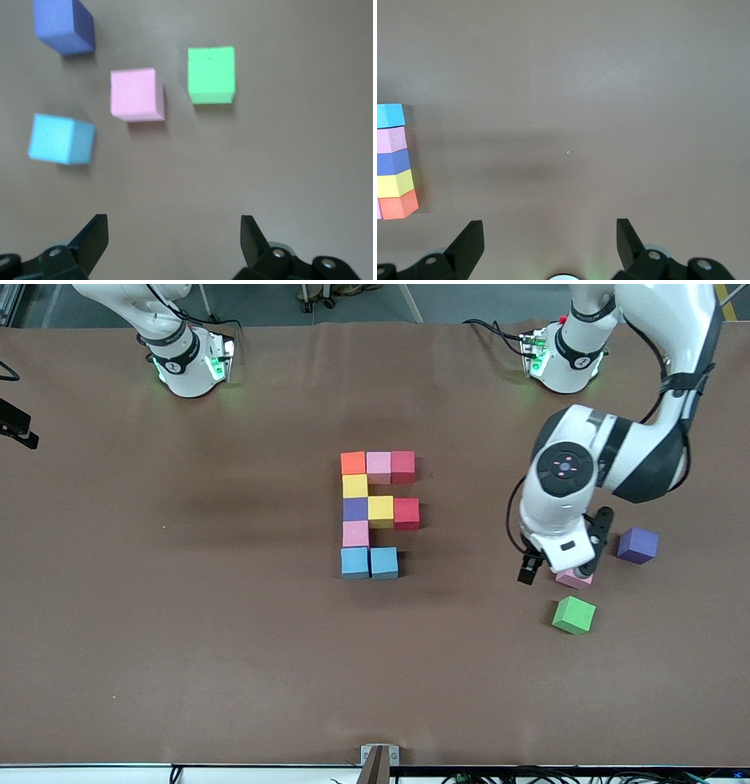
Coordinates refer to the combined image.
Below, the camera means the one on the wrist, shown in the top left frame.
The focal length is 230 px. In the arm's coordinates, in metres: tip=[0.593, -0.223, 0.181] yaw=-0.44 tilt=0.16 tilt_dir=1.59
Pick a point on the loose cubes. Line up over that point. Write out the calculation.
Loose cubes: at (138, 96)
Spot straight below the gripper: (190, 189)
Gap right in the picture ~ -0.064 m
Gap up in the picture ~ 0.133 m
Picture right, in the arm's axes = (cos(yaw), sin(yaw)) = (cos(-0.44), sin(-0.44)) = (0.905, -0.426)
Picture up, in the arm's axes = (-sin(yaw), cos(yaw)) = (0.426, 0.905)
Move = gap right * picture right + gap up * picture up = -0.064 * (0.905, -0.426) + 0.133 * (0.426, 0.905) = (-0.001, 0.148) m
New position = tip + move = (0.593, -0.223) + (-0.001, 0.148) = (0.592, -0.075) m
Length of the move = sqrt((-0.001)**2 + 0.148**2) = 0.148 m
Lined up already (within 0.02 m)? 0.148 >= 0.02, so no
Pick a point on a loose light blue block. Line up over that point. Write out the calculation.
Loose light blue block: at (60, 137)
Spot straight below the gripper: (190, 189)
Gap right in the picture ~ -0.175 m
Gap up in the picture ~ 0.080 m
Picture right, in the arm's axes = (cos(yaw), sin(yaw)) = (cos(-0.44), sin(-0.44)) = (0.905, -0.426)
Picture up, in the arm's axes = (-sin(yaw), cos(yaw)) = (0.426, 0.905)
Move = gap right * picture right + gap up * picture up = -0.175 * (0.905, -0.426) + 0.080 * (0.426, 0.905) = (-0.124, 0.147) m
New position = tip + move = (0.593, -0.223) + (-0.124, 0.147) = (0.469, -0.076) m
Length of the move = sqrt((-0.124)**2 + 0.147**2) = 0.192 m
Lined up already (within 0.02 m)? 0.192 >= 0.02, so no
